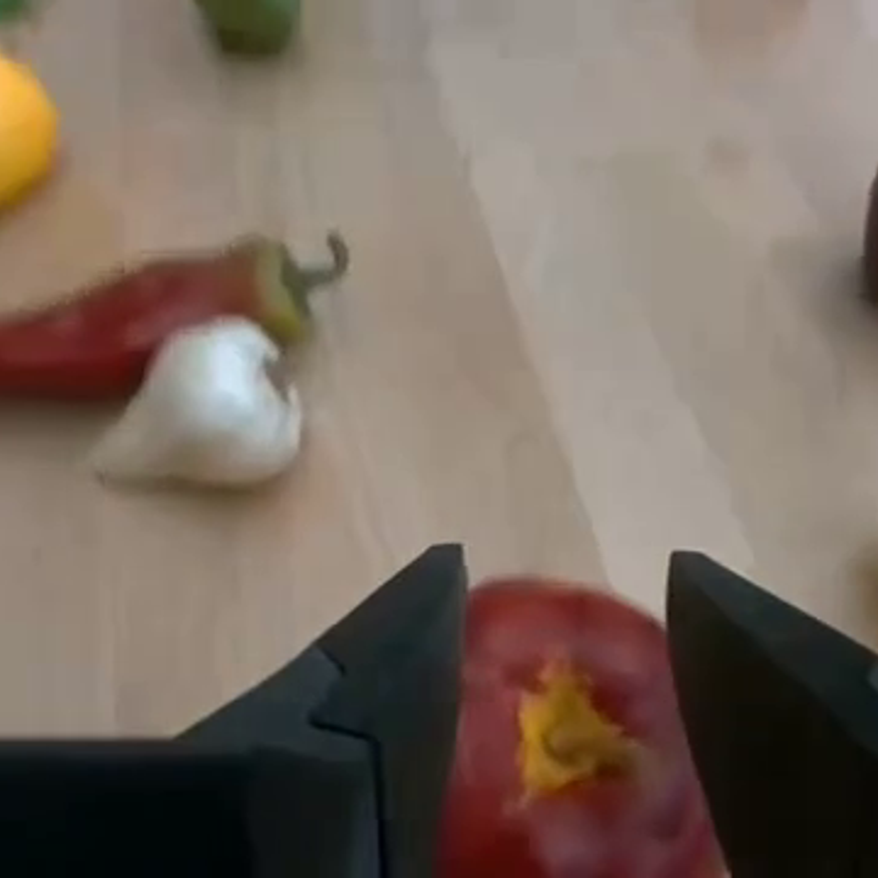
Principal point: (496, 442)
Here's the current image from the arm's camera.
Could you work out the 3D offset from the gripper's fingertips to the red pepper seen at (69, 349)? Three numbers please, in centimeters, along the camera axes: x right, y down, z forward. Answer: (-14.2, -4.6, 13.0)
